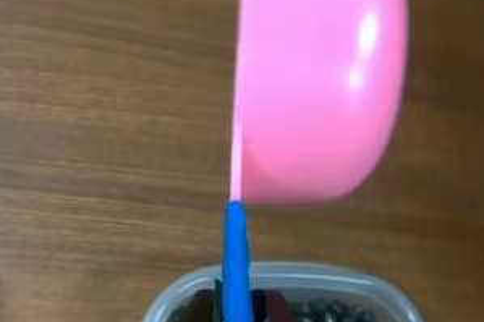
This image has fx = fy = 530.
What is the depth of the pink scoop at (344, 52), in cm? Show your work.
True span ~ 3.3 cm
Edge pixels: (239, 46), (405, 56)
Apparent span = sqrt((405 - 239)**2 + (56 - 46)**2) = 166 px
Distance from the camera = focal length * true span / apparent span = 530 * 3.3 / 166 = 10.5 cm
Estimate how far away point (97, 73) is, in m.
0.405
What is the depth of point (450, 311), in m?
0.379
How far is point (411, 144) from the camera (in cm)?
43.4
